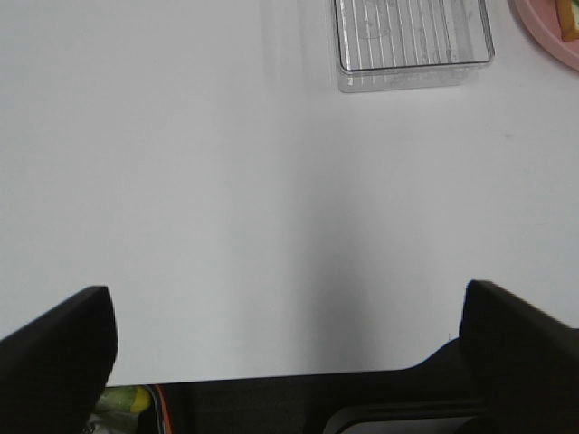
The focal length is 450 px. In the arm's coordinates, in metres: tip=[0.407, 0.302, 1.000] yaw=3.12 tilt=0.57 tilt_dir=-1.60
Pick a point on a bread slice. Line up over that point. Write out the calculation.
Bread slice: pixel (572, 17)
Spot straight below the gripper: (279, 299)
Gap right in the image ≈ 0.270 m
Gap up in the image ≈ 0.261 m
Image right, in the arm's axes = (cos(yaw), sin(yaw)) = (cos(3.12), sin(3.12)) = (-1.000, 0.022)
Image up, in the arm's axes = (-sin(yaw), cos(yaw)) = (-0.022, -1.000)
Move = gap right × image right + gap up × image up = 0.270 × (-1.000, 0.022) + 0.261 × (-0.022, -1.000) = (-0.276, -0.255) m
Goal = tip + move = (0.407, 0.302) + (-0.276, -0.255) = (0.131, 0.047) m
Distance to move = √((-0.276)² + (-0.255)²) = 0.376 m
Lined up before the move (within 0.02 m)? 0.376 ≥ 0.02, so no
